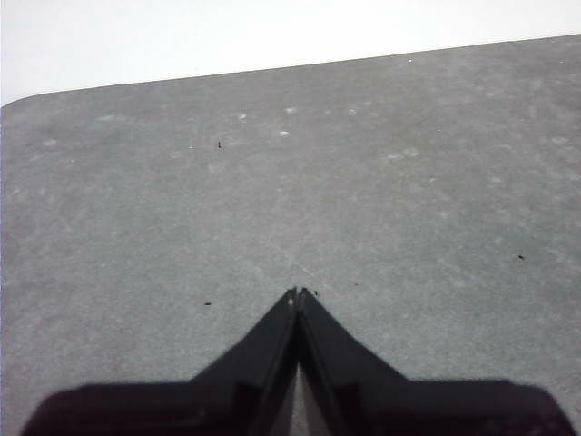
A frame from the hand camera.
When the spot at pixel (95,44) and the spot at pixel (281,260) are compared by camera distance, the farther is the spot at pixel (95,44).
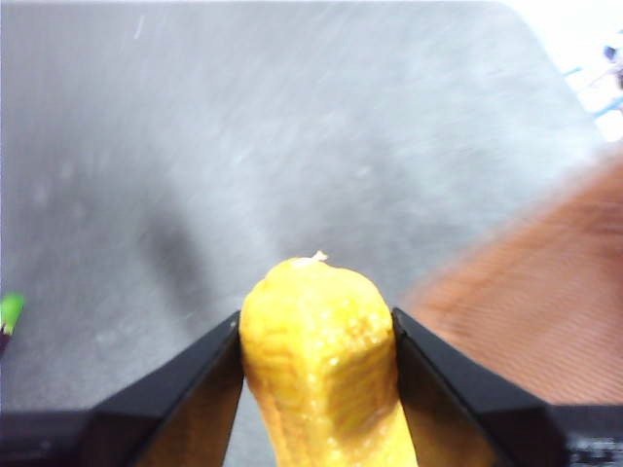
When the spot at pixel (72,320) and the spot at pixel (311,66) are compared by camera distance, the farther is the spot at pixel (311,66).
